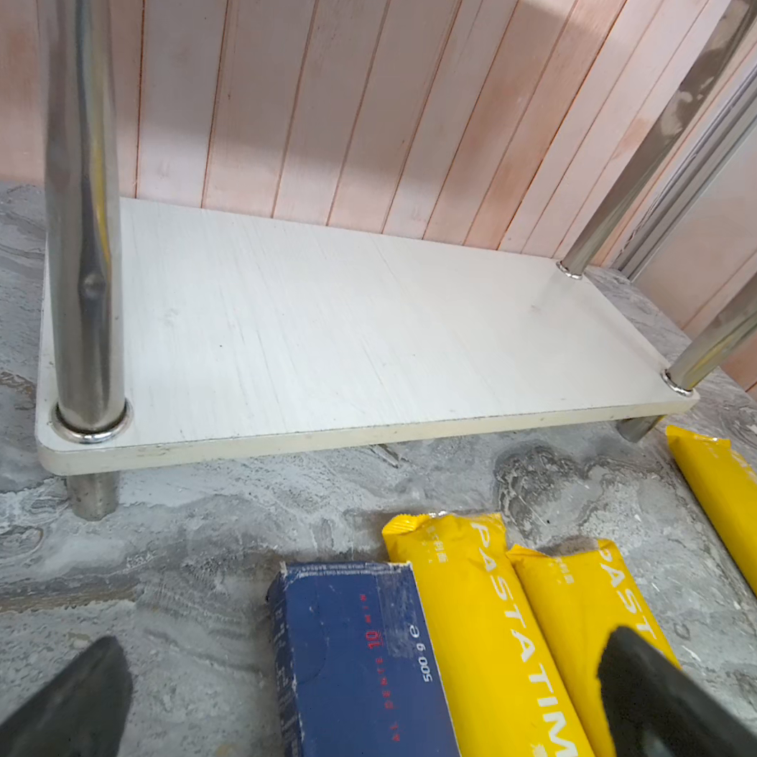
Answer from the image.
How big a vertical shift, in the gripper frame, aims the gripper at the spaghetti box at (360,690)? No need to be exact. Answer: It's 4 in down.
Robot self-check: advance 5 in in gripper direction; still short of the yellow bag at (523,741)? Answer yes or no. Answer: No
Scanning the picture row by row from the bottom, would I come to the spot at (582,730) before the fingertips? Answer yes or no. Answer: Yes.
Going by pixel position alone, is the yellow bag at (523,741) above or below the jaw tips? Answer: The yellow bag at (523,741) appears below the jaw tips in the photo.
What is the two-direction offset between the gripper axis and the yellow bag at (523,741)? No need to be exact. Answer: It's 3 in to the right and 6 in down.
